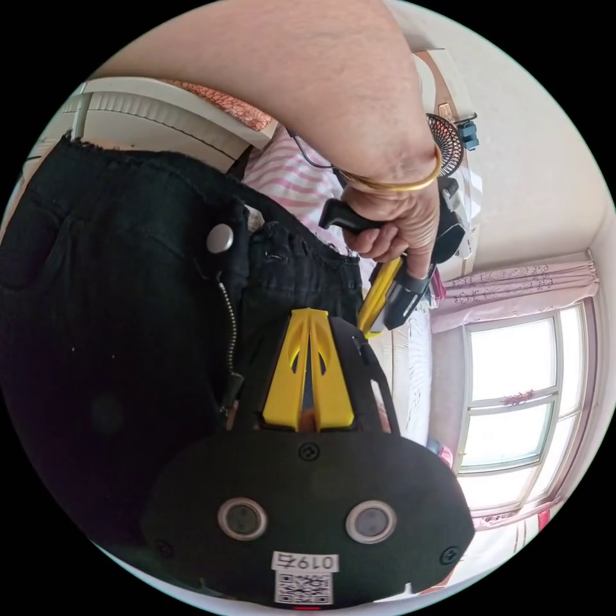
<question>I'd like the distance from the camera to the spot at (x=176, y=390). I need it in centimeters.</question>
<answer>It's roughly 11.7 centimeters from the lens.</answer>
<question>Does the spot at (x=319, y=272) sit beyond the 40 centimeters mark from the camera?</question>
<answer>no</answer>
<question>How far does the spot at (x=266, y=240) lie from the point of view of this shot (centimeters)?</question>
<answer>The camera is 18.7 centimeters from the spot at (x=266, y=240).</answer>
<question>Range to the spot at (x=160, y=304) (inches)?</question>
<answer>Roughly 4.5 inches.</answer>
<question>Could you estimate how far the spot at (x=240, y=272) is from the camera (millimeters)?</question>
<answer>155 millimeters, roughly.</answer>
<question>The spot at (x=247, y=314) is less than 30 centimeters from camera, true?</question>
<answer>yes</answer>
